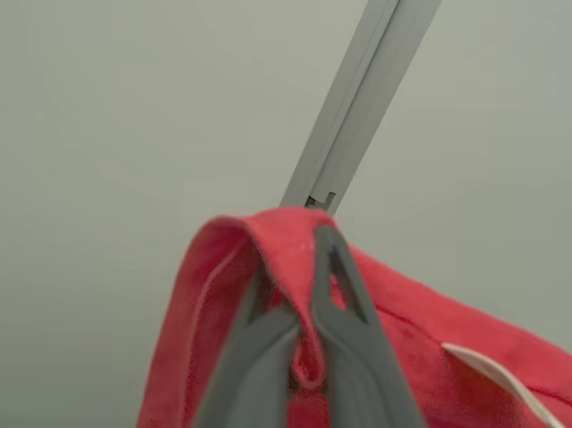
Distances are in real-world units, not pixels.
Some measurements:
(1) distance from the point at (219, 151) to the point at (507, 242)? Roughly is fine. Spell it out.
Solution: thirty-nine centimetres
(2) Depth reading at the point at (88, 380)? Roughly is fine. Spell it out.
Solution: fifty-nine centimetres
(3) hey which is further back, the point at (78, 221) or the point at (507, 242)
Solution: the point at (507, 242)
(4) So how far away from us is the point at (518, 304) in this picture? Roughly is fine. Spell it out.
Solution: seventy-one centimetres
